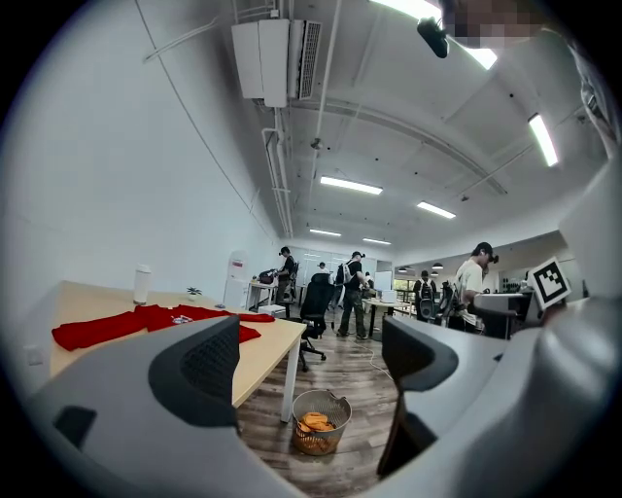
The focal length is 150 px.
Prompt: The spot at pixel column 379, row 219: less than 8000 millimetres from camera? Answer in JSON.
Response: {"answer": true}

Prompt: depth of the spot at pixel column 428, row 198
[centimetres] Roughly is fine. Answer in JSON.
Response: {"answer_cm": 348}

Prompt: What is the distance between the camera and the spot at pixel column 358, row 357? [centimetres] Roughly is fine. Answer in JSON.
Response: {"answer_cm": 174}

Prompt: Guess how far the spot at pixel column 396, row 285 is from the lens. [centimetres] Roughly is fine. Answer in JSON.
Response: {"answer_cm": 503}

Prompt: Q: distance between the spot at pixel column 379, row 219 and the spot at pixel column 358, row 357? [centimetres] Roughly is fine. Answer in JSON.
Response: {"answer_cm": 474}

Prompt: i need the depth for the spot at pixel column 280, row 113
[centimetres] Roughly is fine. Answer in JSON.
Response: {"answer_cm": 142}

